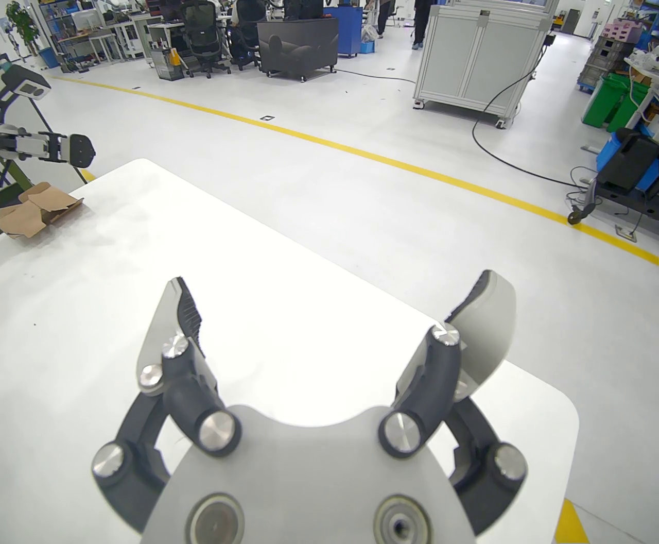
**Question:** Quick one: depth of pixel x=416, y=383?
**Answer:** I'd estimate 0.2ft.

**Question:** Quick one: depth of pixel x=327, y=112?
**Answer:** I'd estimate 7.8ft.

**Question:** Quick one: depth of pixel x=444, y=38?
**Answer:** I'd estimate 6.4ft.

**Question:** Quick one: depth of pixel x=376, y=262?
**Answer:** I'd estimate 4.0ft.

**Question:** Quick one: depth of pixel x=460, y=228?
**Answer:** I'd estimate 4.5ft.

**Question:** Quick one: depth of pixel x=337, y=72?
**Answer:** I'd estimate 10.7ft.

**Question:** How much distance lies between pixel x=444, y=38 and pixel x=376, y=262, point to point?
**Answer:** roughly 7.1ft

